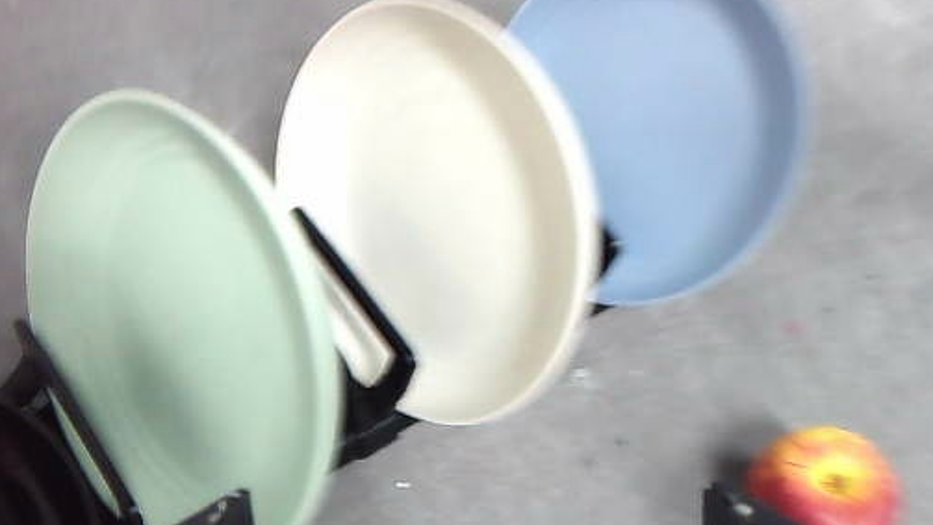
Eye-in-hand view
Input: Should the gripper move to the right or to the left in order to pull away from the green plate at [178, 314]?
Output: right
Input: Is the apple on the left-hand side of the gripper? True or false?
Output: false
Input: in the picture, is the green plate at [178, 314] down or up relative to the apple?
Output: up
